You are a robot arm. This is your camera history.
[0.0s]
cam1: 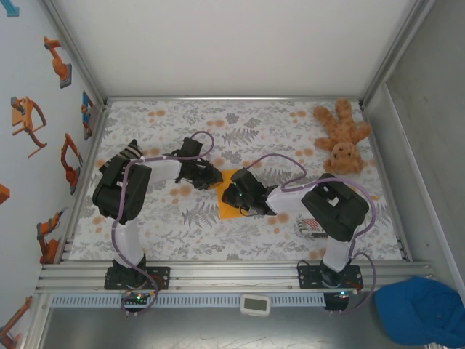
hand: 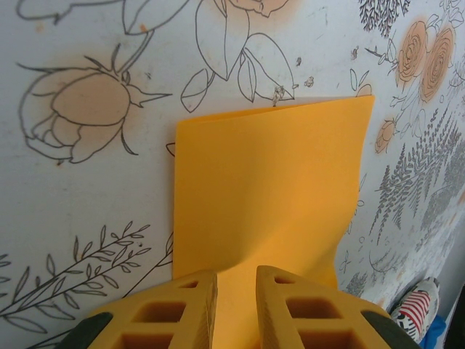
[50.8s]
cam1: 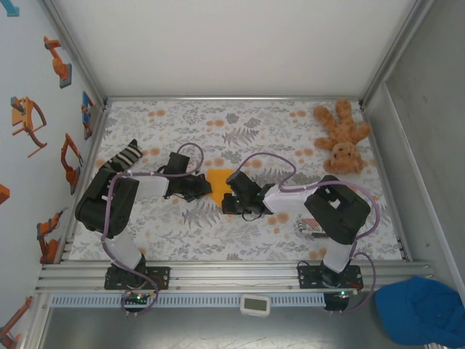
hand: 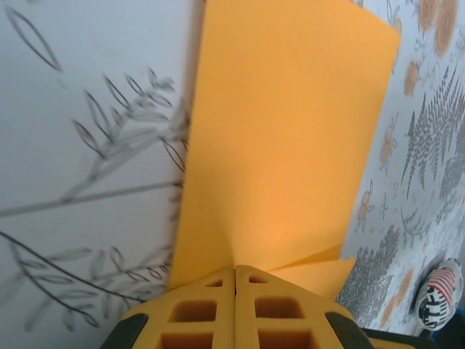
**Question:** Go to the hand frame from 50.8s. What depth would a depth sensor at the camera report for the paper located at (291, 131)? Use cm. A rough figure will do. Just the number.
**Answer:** 10

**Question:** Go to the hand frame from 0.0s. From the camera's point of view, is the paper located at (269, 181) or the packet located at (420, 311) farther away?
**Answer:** packet

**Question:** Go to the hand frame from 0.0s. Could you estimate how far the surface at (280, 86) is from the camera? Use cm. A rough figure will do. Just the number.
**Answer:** 8

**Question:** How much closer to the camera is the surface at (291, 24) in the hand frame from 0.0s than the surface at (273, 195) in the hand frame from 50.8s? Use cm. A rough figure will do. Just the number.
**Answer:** 2

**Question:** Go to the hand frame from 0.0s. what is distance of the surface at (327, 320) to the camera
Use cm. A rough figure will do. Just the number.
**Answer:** 6

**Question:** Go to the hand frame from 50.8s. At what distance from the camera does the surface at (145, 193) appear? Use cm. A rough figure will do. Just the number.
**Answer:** 7

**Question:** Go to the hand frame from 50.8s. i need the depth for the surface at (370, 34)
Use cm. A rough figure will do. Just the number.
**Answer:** 12

